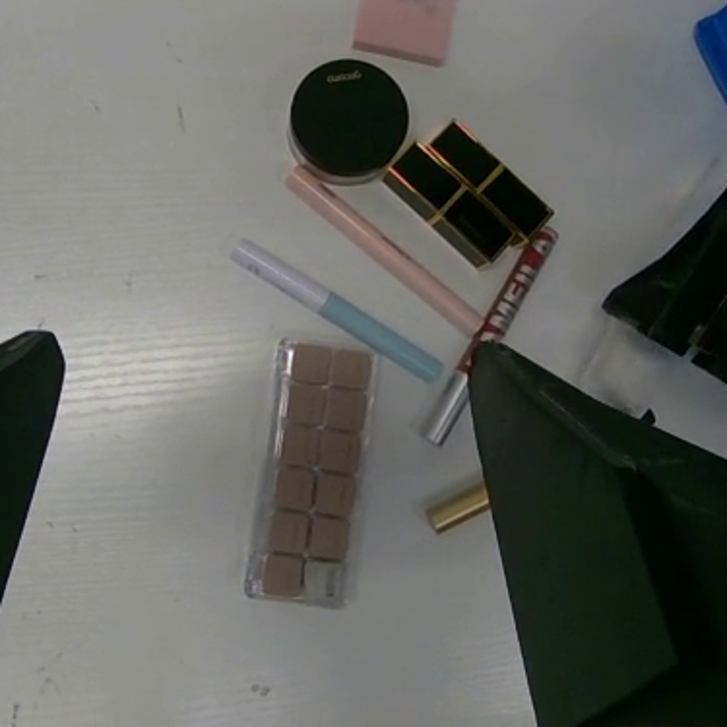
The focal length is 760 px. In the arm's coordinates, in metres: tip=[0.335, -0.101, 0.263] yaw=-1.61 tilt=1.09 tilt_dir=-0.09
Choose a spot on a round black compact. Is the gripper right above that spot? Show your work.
Round black compact: at (349, 111)
Where the gripper would land: (234, 398)
Offset right in the picture ≈ 0.055 m
Offset up in the picture ≈ 0.147 m
Picture right, in the arm's axes = (cos(yaw), sin(yaw)) = (cos(-1.61), sin(-1.61)) = (-0.039, -0.999)
Picture up, in the arm's axes = (-sin(yaw), cos(yaw)) = (0.999, -0.039)
Move = offset right · picture right + offset up · picture up = 0.055 · (-0.039, -0.999) + 0.147 · (0.999, -0.039) = (0.145, -0.061) m
New position = tip + move = (0.335, -0.101) + (0.145, -0.061) = (0.480, -0.162) m
Distance to move = √(0.145² + (-0.061)²) = 0.157 m
Lined up (within 0.02 m)? 0.157 ≥ 0.02, so no
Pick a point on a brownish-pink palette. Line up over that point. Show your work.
Brownish-pink palette: at (309, 472)
Where the gripper would land: (234, 398)
Offset right in the picture ≈ 0.037 m
Offset up in the picture ≈ -0.036 m
Picture right, in the arm's axes = (cos(yaw), sin(yaw)) = (cos(-1.61), sin(-1.61)) = (-0.039, -0.999)
Picture up, in the arm's axes = (-sin(yaw), cos(yaw)) = (0.999, -0.039)
Move = offset right · picture right + offset up · picture up = 0.037 · (-0.039, -0.999) + (-0.036) · (0.999, -0.039) = (-0.037, -0.036) m
New position = tip + move = (0.335, -0.101) + (-0.037, -0.036) = (0.298, -0.137) m
Distance to move = √((-0.037)² + (-0.036)²) = 0.052 m
Already lined up (within 0.02 m)? 0.052 ≥ 0.02, so no
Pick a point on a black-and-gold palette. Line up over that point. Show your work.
Black-and-gold palette: at (470, 190)
Where the gripper would land: (234, 398)
Offset right in the picture ≈ 0.120 m
Offset up in the picture ≈ 0.109 m
Picture right, in the arm's axes = (cos(yaw), sin(yaw)) = (cos(-1.61), sin(-1.61)) = (-0.039, -0.999)
Picture up, in the arm's axes = (-sin(yaw), cos(yaw)) = (0.999, -0.039)
Move = offset right · picture right + offset up · picture up = 0.120 · (-0.039, -0.999) + 0.109 · (0.999, -0.039) = (0.104, -0.124) m
New position = tip + move = (0.335, -0.101) + (0.104, -0.124) = (0.439, -0.225) m
Distance to move = √(0.104² + (-0.124)²) = 0.162 m
Already lined up (within 0.02 m)? 0.162 ≥ 0.02, so no
